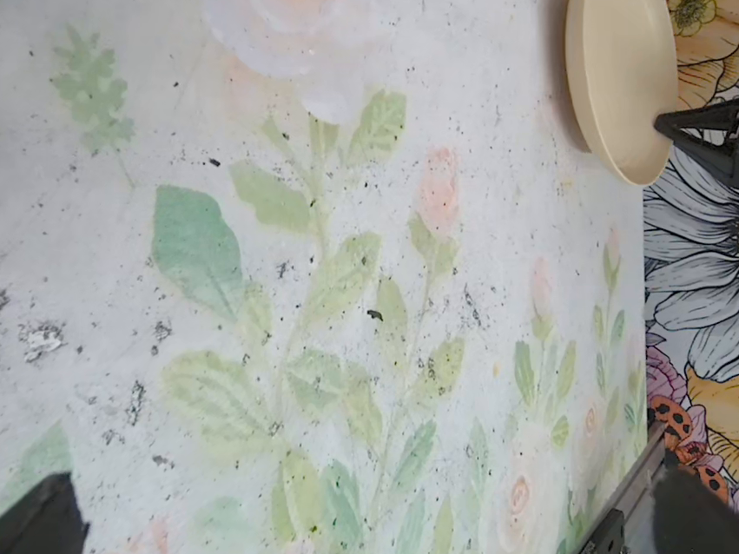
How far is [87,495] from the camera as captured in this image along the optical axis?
0.19 meters

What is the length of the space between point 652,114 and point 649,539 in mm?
443

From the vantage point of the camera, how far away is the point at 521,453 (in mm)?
434

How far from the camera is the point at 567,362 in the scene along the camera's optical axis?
0.50 meters

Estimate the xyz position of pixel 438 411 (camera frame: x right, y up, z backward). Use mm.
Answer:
(39, -66, -340)

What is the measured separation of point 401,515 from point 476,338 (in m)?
0.10

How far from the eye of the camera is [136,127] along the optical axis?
183 mm

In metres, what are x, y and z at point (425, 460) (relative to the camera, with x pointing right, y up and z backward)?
(0.030, -0.088, -0.333)

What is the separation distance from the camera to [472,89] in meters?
0.35

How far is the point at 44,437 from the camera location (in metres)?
0.17

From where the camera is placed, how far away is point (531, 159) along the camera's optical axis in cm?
42.6

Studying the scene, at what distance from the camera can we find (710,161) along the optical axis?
50.5 cm

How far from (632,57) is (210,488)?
1.709ft

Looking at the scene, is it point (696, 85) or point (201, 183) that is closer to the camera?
point (201, 183)

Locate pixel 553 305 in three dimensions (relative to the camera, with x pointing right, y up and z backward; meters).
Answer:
(0.146, -0.017, -0.471)

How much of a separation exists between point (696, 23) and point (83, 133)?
757 mm

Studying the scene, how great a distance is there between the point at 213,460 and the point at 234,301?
5.2 centimetres

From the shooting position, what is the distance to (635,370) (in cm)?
66.7

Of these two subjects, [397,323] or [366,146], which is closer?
[366,146]

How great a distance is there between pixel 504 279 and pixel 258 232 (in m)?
0.22

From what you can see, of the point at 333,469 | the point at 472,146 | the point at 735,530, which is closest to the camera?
the point at 735,530

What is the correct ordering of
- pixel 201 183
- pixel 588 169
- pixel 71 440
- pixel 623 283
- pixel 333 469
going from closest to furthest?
pixel 71 440
pixel 201 183
pixel 333 469
pixel 588 169
pixel 623 283

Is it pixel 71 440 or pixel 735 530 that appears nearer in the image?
pixel 735 530
